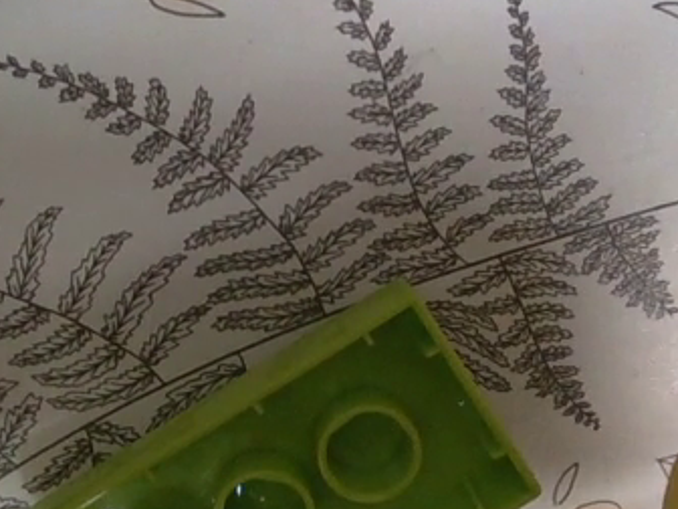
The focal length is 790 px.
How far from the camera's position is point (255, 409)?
4.17 inches

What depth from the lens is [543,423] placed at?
0.383 feet

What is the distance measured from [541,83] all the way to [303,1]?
3.4cm

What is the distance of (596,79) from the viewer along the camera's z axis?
10.7 cm

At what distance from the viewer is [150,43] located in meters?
0.100

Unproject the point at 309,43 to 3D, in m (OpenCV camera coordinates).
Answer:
(-0.004, -0.028, 0.102)

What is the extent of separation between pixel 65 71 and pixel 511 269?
6.6 cm

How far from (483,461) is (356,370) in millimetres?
22

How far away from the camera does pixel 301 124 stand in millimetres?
104

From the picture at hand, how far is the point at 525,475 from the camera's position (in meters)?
0.107

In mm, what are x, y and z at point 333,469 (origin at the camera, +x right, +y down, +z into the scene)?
(-1, 28, 105)

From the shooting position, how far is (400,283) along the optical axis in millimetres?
108

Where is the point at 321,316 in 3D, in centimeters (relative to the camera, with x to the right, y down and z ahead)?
(-0.3, 0.8, 11.0)

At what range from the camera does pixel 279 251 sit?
108 millimetres

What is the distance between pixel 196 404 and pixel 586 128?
0.066 meters

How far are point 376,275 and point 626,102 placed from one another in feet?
0.134

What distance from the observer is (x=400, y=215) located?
0.108 metres

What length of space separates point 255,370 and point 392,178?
0.106 feet
